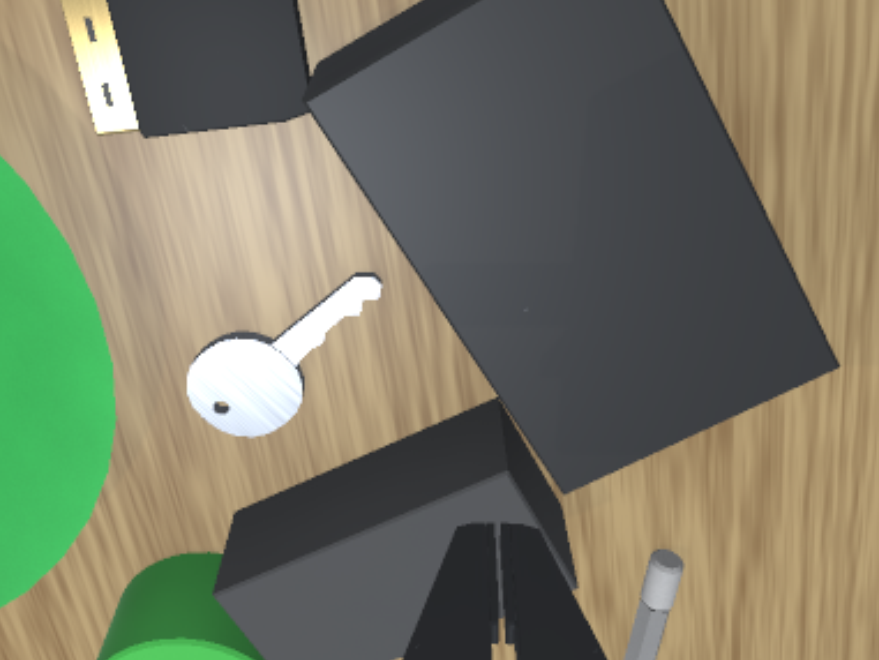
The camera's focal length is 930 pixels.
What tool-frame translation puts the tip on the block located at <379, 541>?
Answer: left by 2.4 centimeters, then down by 4.1 centimeters, then forward by 4.0 centimeters
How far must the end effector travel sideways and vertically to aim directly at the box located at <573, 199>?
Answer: right by 1.5 centimeters, then up by 4.3 centimeters
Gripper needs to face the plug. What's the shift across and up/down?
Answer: left by 6.2 centimeters, then up by 6.7 centimeters
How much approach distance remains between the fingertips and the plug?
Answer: 6.4 centimeters
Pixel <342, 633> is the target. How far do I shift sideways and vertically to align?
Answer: left by 3.3 centimeters, then down by 6.9 centimeters
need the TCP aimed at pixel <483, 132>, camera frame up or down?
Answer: up
